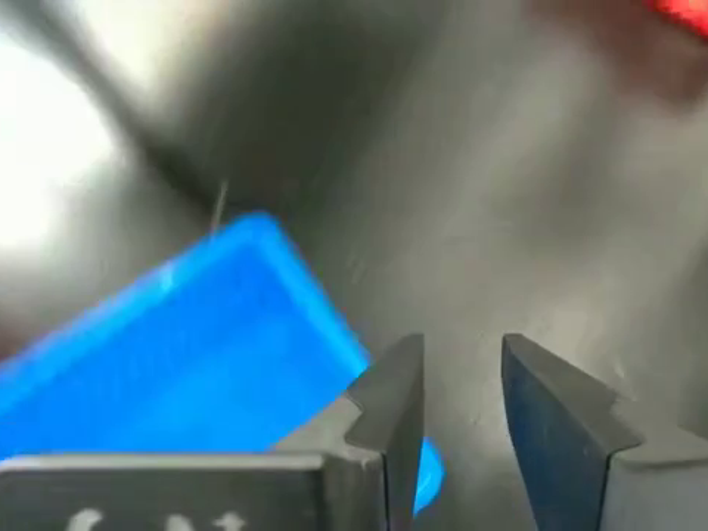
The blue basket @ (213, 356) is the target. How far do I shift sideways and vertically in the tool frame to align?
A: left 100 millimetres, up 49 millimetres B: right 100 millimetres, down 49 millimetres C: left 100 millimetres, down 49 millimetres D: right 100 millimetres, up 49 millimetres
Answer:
C
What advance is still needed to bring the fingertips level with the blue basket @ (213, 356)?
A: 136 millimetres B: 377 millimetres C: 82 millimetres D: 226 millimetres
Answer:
C
